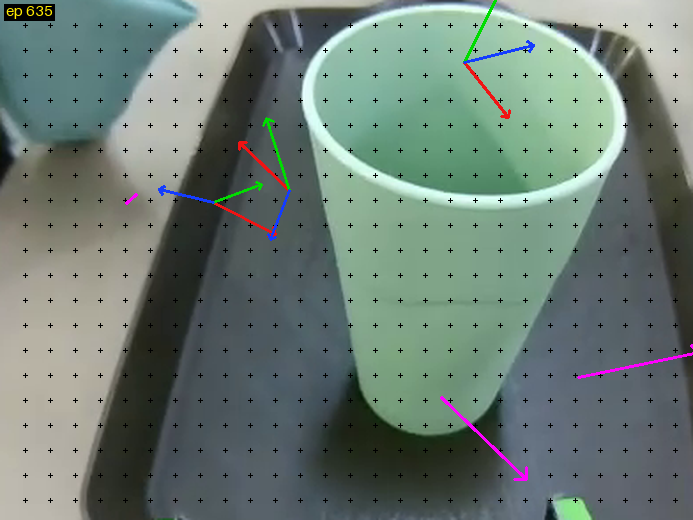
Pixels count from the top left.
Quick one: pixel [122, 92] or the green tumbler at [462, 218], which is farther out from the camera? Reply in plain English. Pixel [122, 92], it's more distant.
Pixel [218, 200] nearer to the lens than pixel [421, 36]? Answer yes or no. No.
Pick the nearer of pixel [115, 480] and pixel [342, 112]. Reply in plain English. Pixel [342, 112] is nearer.
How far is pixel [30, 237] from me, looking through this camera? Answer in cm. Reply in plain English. I'd estimate 36.1 centimetres.
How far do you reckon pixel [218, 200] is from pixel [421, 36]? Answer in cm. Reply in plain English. The distance is about 19.4 centimetres.
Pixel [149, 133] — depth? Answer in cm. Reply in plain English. It's 41.4 centimetres away.
